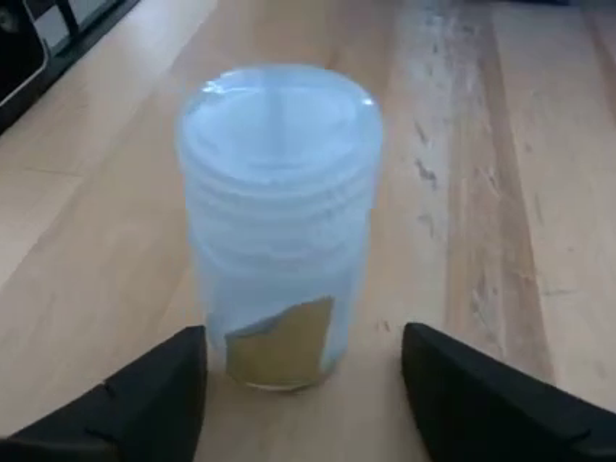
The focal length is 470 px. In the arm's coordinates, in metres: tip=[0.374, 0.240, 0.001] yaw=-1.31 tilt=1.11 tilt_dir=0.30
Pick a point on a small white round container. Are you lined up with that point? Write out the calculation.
Small white round container: pixel (279, 139)
Where the gripper would land if lowered straight down: (303, 340)
Offset right in the image ≈ -0.003 m
Offset up in the image ≈ -0.007 m (measured parallel to the ground, though from here the point appears above the landing spot)
Image right, in the arm's axes = (cos(yaw), sin(yaw)) = (cos(-1.31), sin(-1.31)) = (0.258, -0.966)
Image up, in the arm's axes = (-sin(yaw), cos(yaw)) = (0.966, 0.258)
Move = offset right · image right + offset up · image up = -0.003 · (0.258, -0.966) + (-0.007) · (0.966, 0.258) = (-0.008, 0.001) m
New position = tip + move = (0.374, 0.240) + (-0.008, 0.001) = (0.366, 0.241) m
Distance to move = √((-0.008)² + 0.001²) = 0.008 m
Lined up (within 0.02 m)? 0.008 < 0.02, so yes
